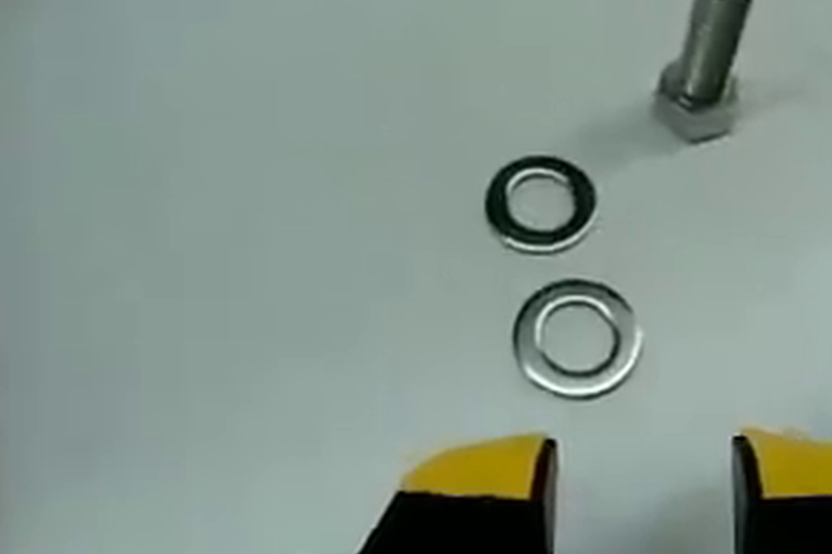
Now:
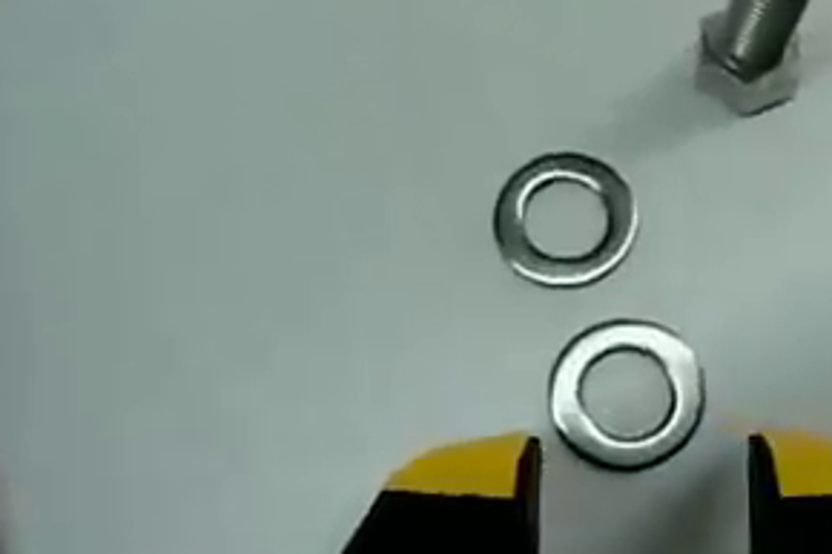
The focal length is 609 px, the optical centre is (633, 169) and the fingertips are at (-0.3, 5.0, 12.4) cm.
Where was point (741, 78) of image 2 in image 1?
[689, 111]
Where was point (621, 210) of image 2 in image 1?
[586, 202]
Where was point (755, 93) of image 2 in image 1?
[699, 123]
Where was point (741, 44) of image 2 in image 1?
[690, 84]
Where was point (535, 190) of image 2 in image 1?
[518, 182]
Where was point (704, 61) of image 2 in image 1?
[660, 97]
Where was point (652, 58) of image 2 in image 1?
[621, 96]
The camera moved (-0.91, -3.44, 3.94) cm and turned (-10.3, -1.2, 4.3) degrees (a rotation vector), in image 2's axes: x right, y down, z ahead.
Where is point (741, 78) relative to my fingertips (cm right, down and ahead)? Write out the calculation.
Same point in image 1: (689, 111)
Lens distortion: small
Corrected for the turn = (689, 111) rotated by (10.3, 1.2, -4.3) degrees = (695, -8)
Parallax in y = -8 − 78 = -86 px
Pixels from centre = -8 − 169 = -177 px
Depth = (focal length × move down − pixels from centre × move ahead) / parallax = (609 × (-3.44) − (-177) × 3.94) / (-86) = (-2094.96 − (-697.38)) / (-86) = -1397.58 / (-86) = 16.3 cm
Right of the camera = (x − centre x) × depth / focal length = (741 − 633) × 16.3 / 609 = 2.9 cm
Down from the camera = (y − centre y) × depth / focal length = (78 − 169) × 16.3 / 609 = -2.4 cm
From the fingertips = (right, down, depth) − fingertips = (2.9, -2.4, 16.3) − (-0.3, 5.0, 12.4) = (3.2, -7.4, 3.9) cm
Between the fingers? no
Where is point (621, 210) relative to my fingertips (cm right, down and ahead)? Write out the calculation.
Same point in image 1: (586, 202)
Lens distortion: small
Corrected for the turn = (586, 202) rotated by (10.3, 1.2, -4.3) degrees = (597, 95)
Parallax in y = 95 − 210 = -115 px
Pixels from centre = 95 − 169 = -74 px
Depth = (focal length × move down − pixels from centre × move ahead) / parallax = (609 × (-3.44) − (-74) × 3.94) / (-115) = (-2094.96 − (-291.56)) / (-115) = -1803.4 / (-115) = 15.7 cm
Right of the camera = (x − centre x) × depth / focal length = (621 − 633) × 15.7 / 609 = -0.3 cm
Down from the camera = (y − centre y) × depth / focal length = (210 − 169) × 15.7 / 609 = 1.1 cm
From the fingertips = (right, down, depth) − fingertips = (-0.3, 1.1, 15.7) − (-0.3, 5.0, 12.4) = (0.0, -3.9, 3.3) cm
Between the fingers? no
